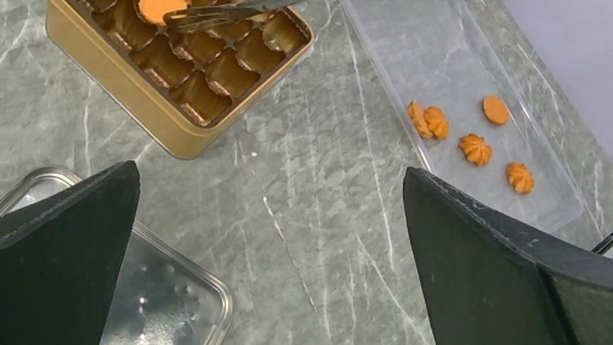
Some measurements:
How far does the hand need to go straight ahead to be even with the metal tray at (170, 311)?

3.1 centimetres.

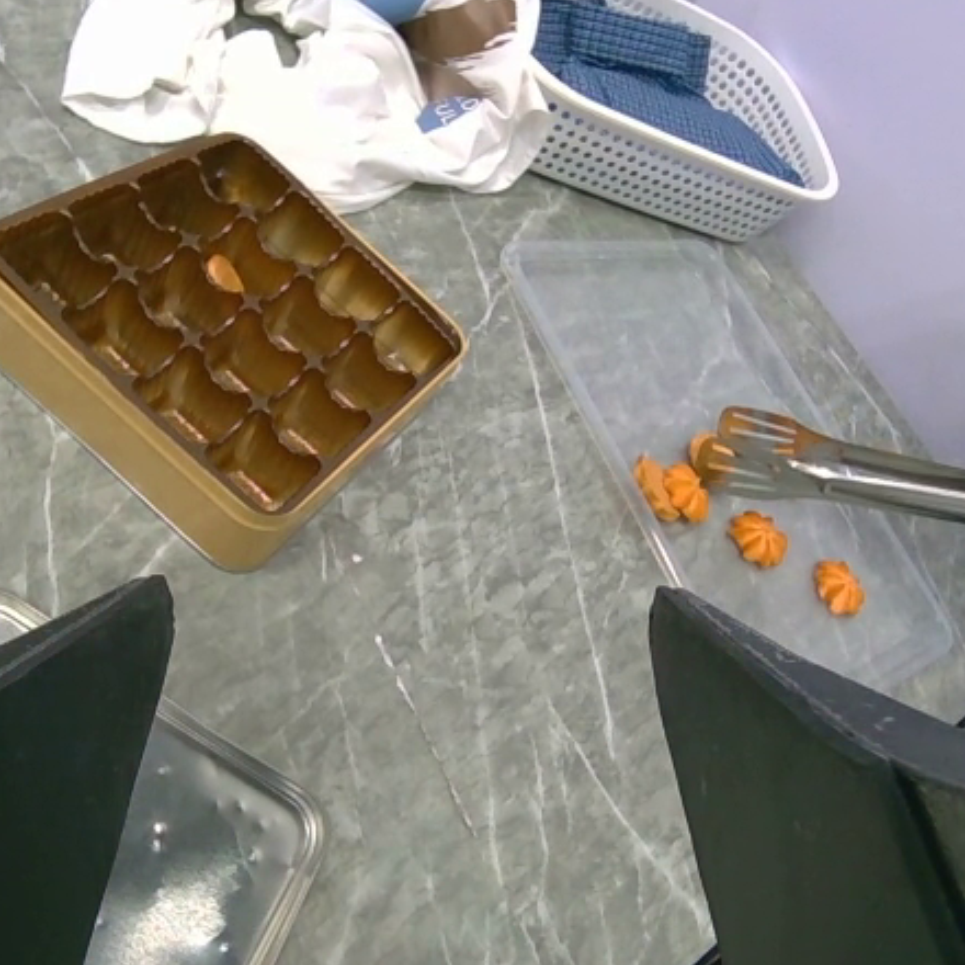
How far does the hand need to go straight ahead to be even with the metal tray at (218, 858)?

2.7 centimetres.

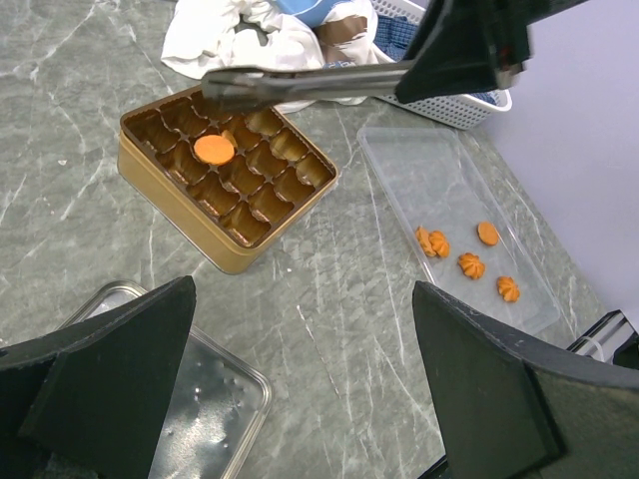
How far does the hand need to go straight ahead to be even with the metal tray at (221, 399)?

3.1 centimetres.

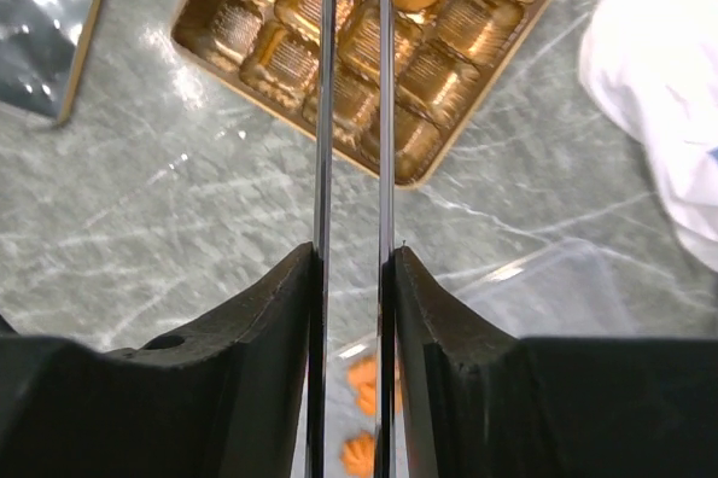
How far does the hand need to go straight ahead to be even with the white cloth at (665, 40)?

19.4 centimetres.

